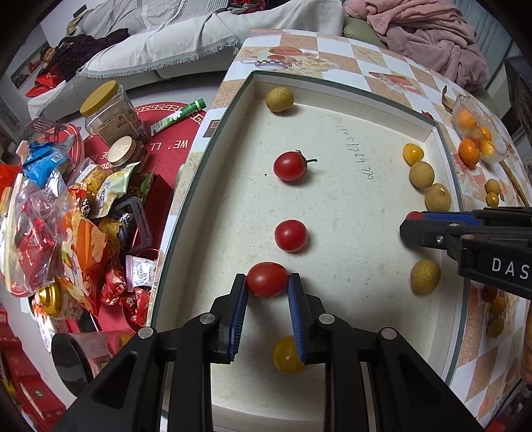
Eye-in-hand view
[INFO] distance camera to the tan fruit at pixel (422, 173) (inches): 5.3
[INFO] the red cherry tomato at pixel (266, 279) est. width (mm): 24
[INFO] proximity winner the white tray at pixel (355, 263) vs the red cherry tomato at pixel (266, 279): red cherry tomato
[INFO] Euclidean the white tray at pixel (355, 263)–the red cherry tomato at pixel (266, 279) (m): 0.065
